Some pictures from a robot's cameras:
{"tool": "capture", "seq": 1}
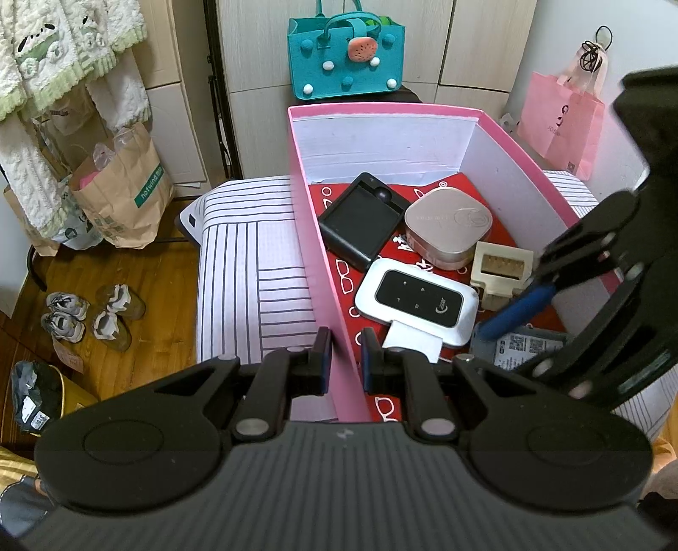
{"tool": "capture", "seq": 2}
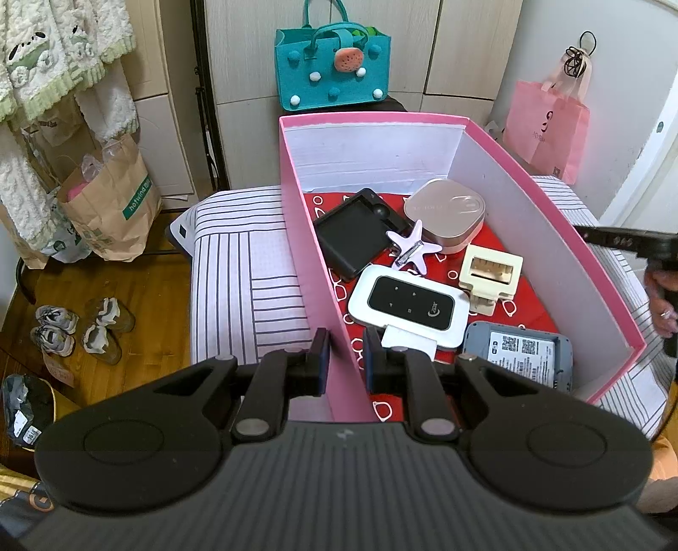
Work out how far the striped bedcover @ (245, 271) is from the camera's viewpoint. 11.1 inches
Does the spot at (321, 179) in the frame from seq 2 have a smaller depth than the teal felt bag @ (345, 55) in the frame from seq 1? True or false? True
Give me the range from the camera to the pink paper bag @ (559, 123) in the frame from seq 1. 29.2 inches
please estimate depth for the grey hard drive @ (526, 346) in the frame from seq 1 8.5 inches
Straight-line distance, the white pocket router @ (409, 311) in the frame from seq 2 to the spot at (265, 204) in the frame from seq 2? 7.7 inches
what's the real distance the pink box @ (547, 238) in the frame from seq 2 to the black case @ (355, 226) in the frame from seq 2 7.0 inches
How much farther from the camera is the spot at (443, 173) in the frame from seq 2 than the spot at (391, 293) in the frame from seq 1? 4.0 inches
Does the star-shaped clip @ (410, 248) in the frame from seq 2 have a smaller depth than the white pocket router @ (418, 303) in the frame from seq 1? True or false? False
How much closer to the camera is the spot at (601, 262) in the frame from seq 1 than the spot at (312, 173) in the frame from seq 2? 7.0 inches
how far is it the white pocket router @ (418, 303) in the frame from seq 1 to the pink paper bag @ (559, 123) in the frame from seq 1 36.1 inches
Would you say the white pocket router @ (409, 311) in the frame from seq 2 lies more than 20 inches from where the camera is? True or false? False
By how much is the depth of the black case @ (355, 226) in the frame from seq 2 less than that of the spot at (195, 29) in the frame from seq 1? 19.3 inches
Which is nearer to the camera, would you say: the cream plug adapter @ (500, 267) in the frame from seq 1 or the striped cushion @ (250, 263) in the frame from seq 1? The cream plug adapter
